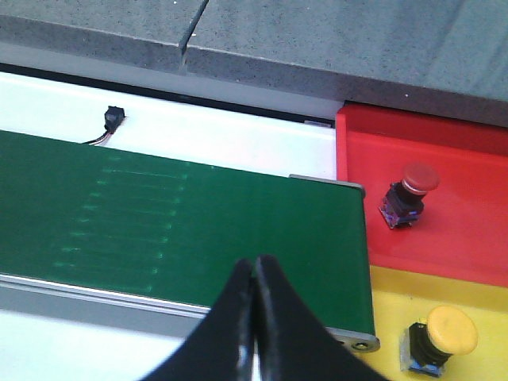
Which way should the camera turn, left or right, for the yellow cap at column 450, row 329 to still be visible after whatever is at the centre of the current view has left the frame?
Answer:
right
A graduated filter darkens the photo progressively toward its bottom edge. Which of the yellow cap at column 450, row 329 or the red-capped button at column 421, row 178 gets darkened more?
Answer:
the yellow cap
